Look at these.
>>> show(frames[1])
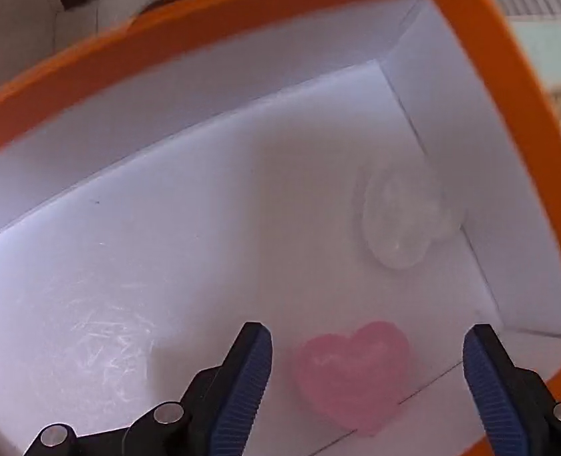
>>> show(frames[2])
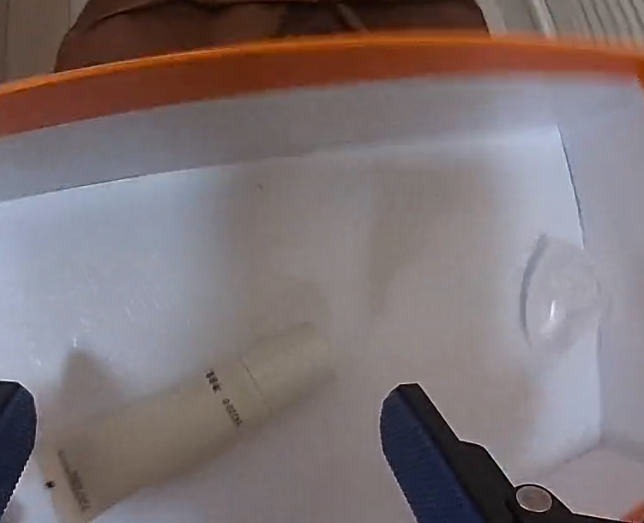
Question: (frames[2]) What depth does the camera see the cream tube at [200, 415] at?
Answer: 0.135 m

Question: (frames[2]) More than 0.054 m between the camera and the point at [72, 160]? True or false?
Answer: true

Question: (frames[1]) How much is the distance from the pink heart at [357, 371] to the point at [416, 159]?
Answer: 0.080 m

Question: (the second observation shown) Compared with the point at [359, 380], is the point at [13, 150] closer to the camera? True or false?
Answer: true

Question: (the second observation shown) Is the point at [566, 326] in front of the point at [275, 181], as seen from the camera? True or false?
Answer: false

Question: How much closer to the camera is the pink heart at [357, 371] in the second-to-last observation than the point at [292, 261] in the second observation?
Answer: 0.020 m

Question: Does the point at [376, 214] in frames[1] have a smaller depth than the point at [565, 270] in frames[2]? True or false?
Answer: true

